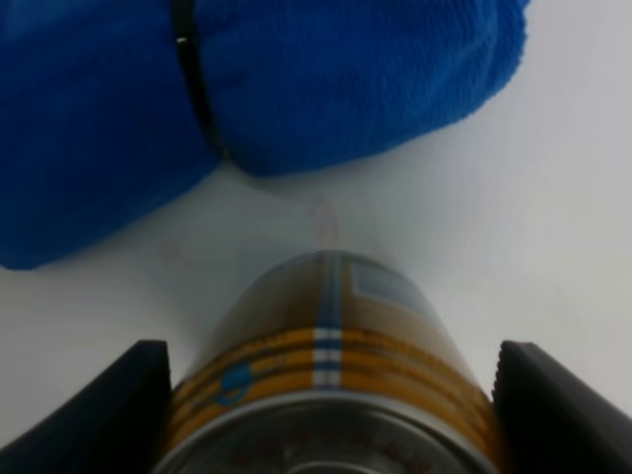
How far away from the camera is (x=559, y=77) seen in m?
0.19

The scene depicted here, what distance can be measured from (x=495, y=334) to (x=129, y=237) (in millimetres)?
119

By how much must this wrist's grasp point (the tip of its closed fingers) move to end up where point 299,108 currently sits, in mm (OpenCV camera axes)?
(-7, -60, 20)

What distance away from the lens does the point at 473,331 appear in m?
0.19

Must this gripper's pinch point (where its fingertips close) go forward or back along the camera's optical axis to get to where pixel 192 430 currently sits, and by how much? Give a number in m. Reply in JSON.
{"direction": "back", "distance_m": 0.037}

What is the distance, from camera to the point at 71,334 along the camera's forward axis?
18.6 centimetres

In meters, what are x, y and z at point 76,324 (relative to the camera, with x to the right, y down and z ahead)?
(-0.074, 0.027, 0.186)

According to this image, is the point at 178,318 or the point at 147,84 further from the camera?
the point at 178,318

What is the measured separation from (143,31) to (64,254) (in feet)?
0.22

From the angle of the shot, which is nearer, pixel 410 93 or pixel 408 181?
pixel 410 93

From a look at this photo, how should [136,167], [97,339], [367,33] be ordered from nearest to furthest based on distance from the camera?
1. [367,33]
2. [136,167]
3. [97,339]

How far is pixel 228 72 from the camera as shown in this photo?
0.451 feet

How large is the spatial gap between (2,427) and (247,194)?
0.338 ft

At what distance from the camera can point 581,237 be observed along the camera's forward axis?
193 mm

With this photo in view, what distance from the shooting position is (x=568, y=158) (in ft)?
0.63

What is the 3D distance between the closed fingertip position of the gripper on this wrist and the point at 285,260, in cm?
7.4

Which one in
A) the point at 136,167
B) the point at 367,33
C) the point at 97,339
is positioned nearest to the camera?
the point at 367,33

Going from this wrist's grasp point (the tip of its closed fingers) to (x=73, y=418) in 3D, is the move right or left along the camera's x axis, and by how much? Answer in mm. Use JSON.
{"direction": "left", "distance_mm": 37}

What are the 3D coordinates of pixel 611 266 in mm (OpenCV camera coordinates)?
(93, 9, 193)

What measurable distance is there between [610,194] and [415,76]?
3.76 inches

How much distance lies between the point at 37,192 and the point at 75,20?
4.1cm

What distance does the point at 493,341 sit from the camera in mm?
192

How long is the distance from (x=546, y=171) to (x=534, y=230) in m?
0.02

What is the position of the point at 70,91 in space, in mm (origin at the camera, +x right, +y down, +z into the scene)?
(-56, -33, 138)

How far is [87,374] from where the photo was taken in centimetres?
18.6

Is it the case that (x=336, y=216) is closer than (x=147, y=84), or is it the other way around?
(x=147, y=84)

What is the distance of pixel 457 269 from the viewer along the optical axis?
0.19 m
